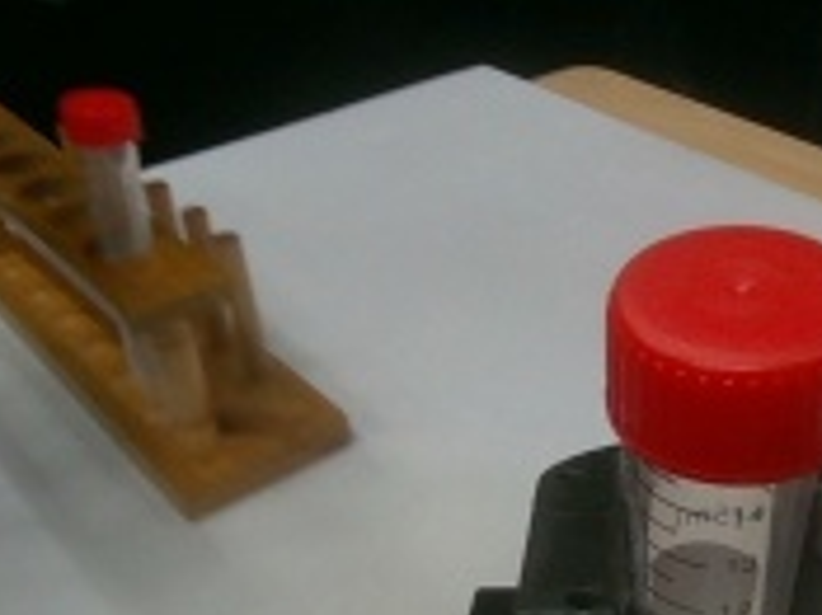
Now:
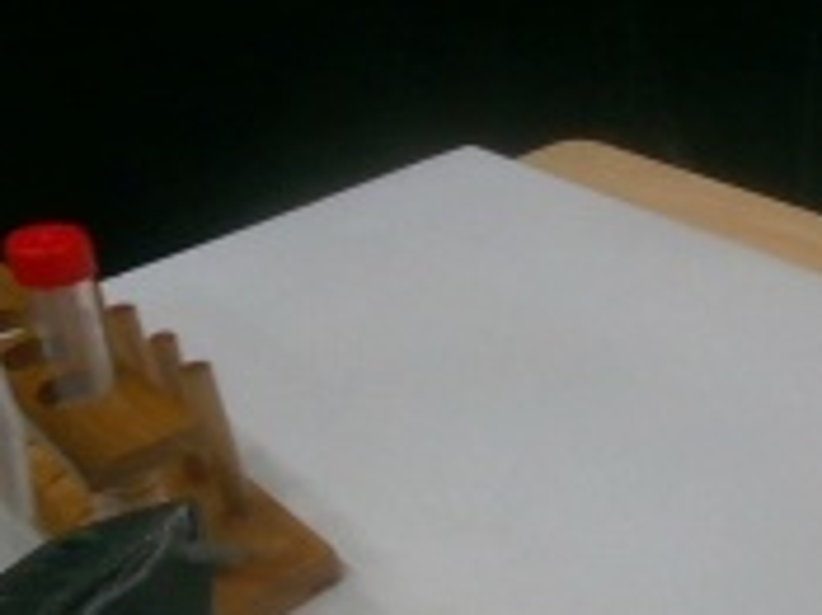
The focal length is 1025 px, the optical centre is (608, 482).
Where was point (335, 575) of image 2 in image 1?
[347, 438]
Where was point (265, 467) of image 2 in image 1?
[282, 344]
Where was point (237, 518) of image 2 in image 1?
[256, 385]
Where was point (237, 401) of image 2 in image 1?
[260, 275]
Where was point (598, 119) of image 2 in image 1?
[612, 49]
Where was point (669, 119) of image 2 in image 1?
[683, 62]
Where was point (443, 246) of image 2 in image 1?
[456, 157]
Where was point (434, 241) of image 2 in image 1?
[447, 152]
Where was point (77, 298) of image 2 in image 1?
[123, 160]
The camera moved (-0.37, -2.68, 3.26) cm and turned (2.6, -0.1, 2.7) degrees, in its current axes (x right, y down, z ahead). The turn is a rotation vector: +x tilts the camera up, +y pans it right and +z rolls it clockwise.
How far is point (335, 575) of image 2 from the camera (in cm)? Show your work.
In image 1: (347, 438)
Lens distortion: small
With the camera's turn undone = (347, 438) rotated by (-2.6, 0.1, -2.7) degrees = (348, 497)
Parallax in y = 497 − 575 = -78 px
Pixels from centre = 497 − 482 = 15 px
Depth = (focal length × move down − pixels from centre × move ahead) / parallax = (1025 × (-2.68) − 15 × 3.26) / (-78) = (-2747 − 48.9) / (-78) = -2795.9 / (-78) = 35.8 cm
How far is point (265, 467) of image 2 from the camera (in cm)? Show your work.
In image 1: (282, 344)
Lens distortion: small
With the camera's turn undone = (282, 344) rotated by (-2.6, 0.1, -2.7) degrees = (280, 406)
Parallax in y = 406 − 467 = -61 px
Pixels from centre = 406 − 482 = -76 px
Depth = (focal length × move down − pixels from centre × move ahead) / parallax = (1025 × (-2.68) − (-76) × 3.26) / (-61) = (-2747 − (-247.76)) / (-61) = -2499.24 / (-61) = 41.0 cm
